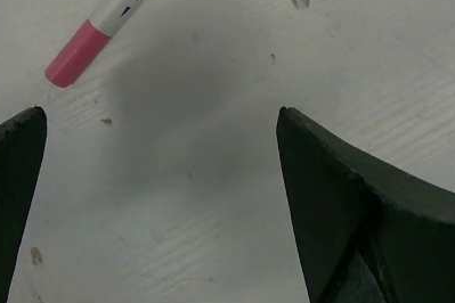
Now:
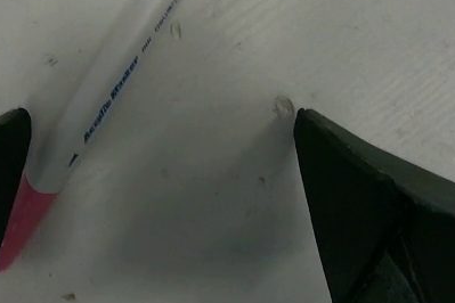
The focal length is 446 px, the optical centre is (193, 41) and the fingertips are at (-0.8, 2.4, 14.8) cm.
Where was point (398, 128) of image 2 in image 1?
[393, 32]
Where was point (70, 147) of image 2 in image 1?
[124, 1]
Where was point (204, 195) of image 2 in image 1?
[224, 60]
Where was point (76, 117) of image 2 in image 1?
out of view
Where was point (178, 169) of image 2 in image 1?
[207, 35]
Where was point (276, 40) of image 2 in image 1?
out of view
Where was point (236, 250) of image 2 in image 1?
[243, 108]
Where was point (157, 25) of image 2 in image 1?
out of view
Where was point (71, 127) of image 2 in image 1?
out of view
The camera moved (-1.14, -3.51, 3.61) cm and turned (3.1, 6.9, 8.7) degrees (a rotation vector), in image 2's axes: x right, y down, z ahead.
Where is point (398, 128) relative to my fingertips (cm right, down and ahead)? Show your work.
Match in image 1: (393, 32)
Lens distortion: small
Without the rotation = (393, 32) rotated by (-3.1, -6.9, -8.7) degrees = (330, 31)
Disparity in y = 31 - 128 = -97 px
Pixels from centre = 31 - 41 = -10 px
Depth = (focal length * move down - pixels from centre * move ahead) / disparity = (446 * (-3.51) - (-10) * 3.61) / (-97) = (-1565.46 - (-36.1)) / (-97) = -1529.36 / (-97) = 15.8 cm
Right of the camera = (x - centre x) * depth / focal length = (398 - 193) * 15.8 / 446 = 7.3 cm
Down from the camera = (y - centre y) * depth / focal length = (128 - 41) * 15.8 / 446 = 3.1 cm
From the fingertips = (right, down, depth) - fingertips = (7.3, 3.1, 15.8) - (-0.8, 2.4, 14.8) = (8.1, 0.7, 1.0) cm
Between the fingers? no
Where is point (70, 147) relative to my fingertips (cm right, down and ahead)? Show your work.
Match in image 1: (124, 1)
Lens distortion: small
Without the rotation = (124, 1) rotated by (-3.1, -6.9, -8.7) degrees = (65, 40)
Disparity in y = 40 - 147 = -107 px
Pixels from centre = 40 - 41 = -1 px
Depth = (focal length * move down - pixels from centre * move ahead) / disparity = (446 * (-3.51) - (-1) * 3.61) / (-107) = (-1565.46 - (-3.61)) / (-107) = -1561.85 / (-107) = 14.6 cm
Right of the camera = (x - centre x) * depth / focal length = (70 - 193) * 14.6 / 446 = -4.0 cm
Down from the camera = (y - centre y) * depth / focal length = (147 - 41) * 14.6 / 446 = 3.5 cm
From the fingertips = (right, down, depth) - fingertips = (-4.0, 3.5, 14.6) - (-0.8, 2.4, 14.8) = (-3.2, 1.1, -0.2) cm
Between the fingers? maybe
